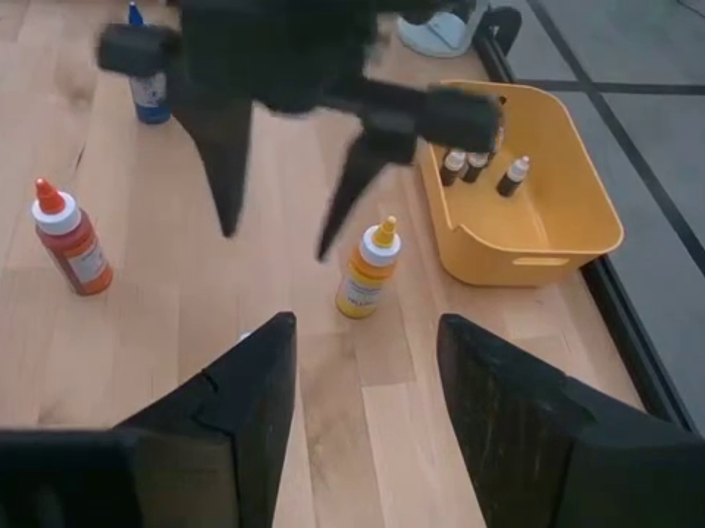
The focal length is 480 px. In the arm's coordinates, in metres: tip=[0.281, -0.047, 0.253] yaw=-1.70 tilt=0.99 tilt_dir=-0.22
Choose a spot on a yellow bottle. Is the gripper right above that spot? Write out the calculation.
Yellow bottle: at (370, 269)
Spot straight below the gripper: (288, 510)
Error right in the image ≈ 0.048 m
Error up in the image ≈ 0.146 m
Image right, in the arm's axes = (cos(yaw), sin(yaw)) = (cos(-1.70), sin(-1.70)) = (-0.129, -0.992)
Image up, in the arm's axes = (-sin(yaw), cos(yaw)) = (0.992, -0.129)
Move = error right · image right + error up · image up = 0.048 · (-0.129, -0.992) + 0.146 · (0.992, -0.129) = (0.139, -0.066) m
Goal = tip + move = (0.281, -0.047) + (0.139, -0.066) = (0.420, -0.113) m
Length of the move = √(0.139² + (-0.066)²) = 0.154 m
Lined up (within 0.02 m)? 0.154 ≥ 0.02, so no
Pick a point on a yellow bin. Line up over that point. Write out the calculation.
Yellow bin: at (547, 232)
Spot straight below the gripper: (288, 510)
Error right in the image ≈ 0.248 m
Error up in the image ≈ 0.253 m
Image right, in the arm's axes = (cos(yaw), sin(yaw)) = (cos(-1.70), sin(-1.70)) = (-0.129, -0.992)
Image up, in the arm's axes = (-sin(yaw), cos(yaw)) = (0.992, -0.129)
Move = error right · image right + error up · image up = 0.248 · (-0.129, -0.992) + 0.253 · (0.992, -0.129) = (0.219, -0.279) m
Goal = tip + move = (0.281, -0.047) + (0.219, -0.279) = (0.500, -0.326) m
Length of the move = √(0.219² + (-0.279)²) = 0.355 m
Already lined up (within 0.02 m)? 0.355 ≥ 0.02, so no
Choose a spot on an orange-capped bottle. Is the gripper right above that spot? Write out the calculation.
Orange-capped bottle: at (63, 225)
Spot straight below the gripper: (288, 510)
Error right in the image ≈ -0.163 m
Error up in the image ≈ 0.153 m
Image right, in the arm's axes = (cos(yaw), sin(yaw)) = (cos(-1.70), sin(-1.70)) = (-0.129, -0.992)
Image up, in the arm's axes = (-sin(yaw), cos(yaw)) = (0.992, -0.129)
Move = error right · image right + error up · image up = -0.163 · (-0.129, -0.992) + 0.153 · (0.992, -0.129) = (0.173, 0.142) m
Goal = tip + move = (0.281, -0.047) + (0.173, 0.142) = (0.454, 0.095) m
Length of the move = √(0.173² + 0.142²) = 0.224 m
Lined up (within 0.02 m)? 0.224 ≥ 0.02, so no
